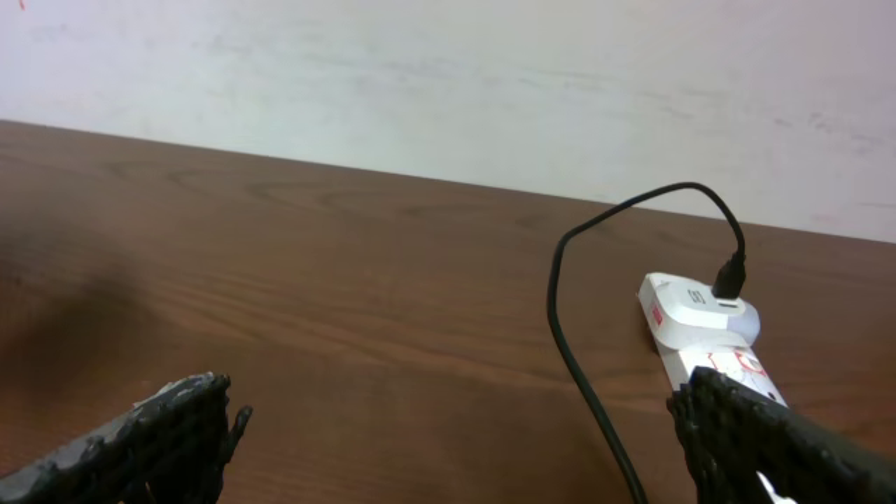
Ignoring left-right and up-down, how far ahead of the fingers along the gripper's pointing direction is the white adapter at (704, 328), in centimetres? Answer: 19 cm
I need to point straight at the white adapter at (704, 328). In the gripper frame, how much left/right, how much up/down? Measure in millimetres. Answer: right 181 mm, then down 110 mm
